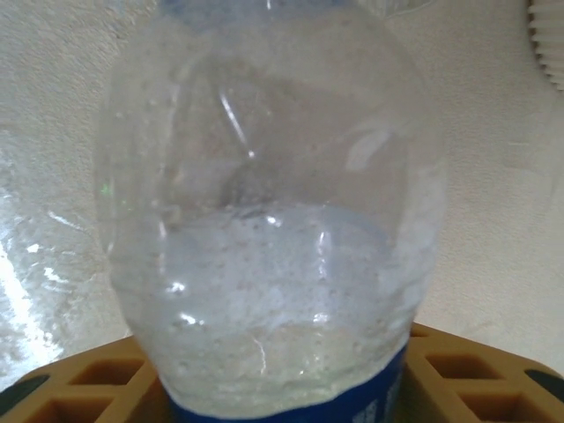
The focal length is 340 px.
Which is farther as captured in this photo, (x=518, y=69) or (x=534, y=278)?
(x=534, y=278)

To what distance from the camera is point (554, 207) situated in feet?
0.494

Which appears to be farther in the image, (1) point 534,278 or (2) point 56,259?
(1) point 534,278

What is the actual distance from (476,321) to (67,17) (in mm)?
197

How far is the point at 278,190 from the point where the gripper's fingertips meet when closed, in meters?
0.042

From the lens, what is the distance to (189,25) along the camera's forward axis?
0.087 m

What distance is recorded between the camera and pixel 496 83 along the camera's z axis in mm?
118

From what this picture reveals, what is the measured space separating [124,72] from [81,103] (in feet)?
0.044

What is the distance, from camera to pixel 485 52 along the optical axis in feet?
0.368

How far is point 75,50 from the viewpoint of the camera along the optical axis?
3.24 inches

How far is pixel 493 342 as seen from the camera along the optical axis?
0.178m

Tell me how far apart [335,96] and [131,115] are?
0.058 m

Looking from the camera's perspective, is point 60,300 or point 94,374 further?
point 60,300

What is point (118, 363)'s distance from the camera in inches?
2.82

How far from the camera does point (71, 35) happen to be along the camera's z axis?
0.266 ft

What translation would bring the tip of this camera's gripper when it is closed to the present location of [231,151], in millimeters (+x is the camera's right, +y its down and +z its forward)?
(-14, -51, 6)

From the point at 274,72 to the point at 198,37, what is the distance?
0.022 m

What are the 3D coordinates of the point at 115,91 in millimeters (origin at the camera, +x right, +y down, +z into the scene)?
(-42, -30, 88)

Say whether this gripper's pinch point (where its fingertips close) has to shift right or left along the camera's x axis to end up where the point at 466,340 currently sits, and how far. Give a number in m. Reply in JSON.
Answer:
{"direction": "right", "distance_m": 0.041}

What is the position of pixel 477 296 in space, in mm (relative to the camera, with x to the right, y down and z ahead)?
(93, 41, 159)

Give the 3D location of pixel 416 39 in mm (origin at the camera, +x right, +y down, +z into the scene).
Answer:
(42, -52, 104)

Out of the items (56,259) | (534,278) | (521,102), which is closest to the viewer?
(56,259)

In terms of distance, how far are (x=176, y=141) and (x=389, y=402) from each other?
8.0 cm

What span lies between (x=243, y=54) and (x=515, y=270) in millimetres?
156

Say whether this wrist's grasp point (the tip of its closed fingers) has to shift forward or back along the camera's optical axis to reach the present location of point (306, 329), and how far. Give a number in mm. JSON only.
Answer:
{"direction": "back", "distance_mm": 34}

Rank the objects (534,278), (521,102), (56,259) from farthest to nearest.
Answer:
(534,278)
(521,102)
(56,259)

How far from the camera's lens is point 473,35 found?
0.356ft
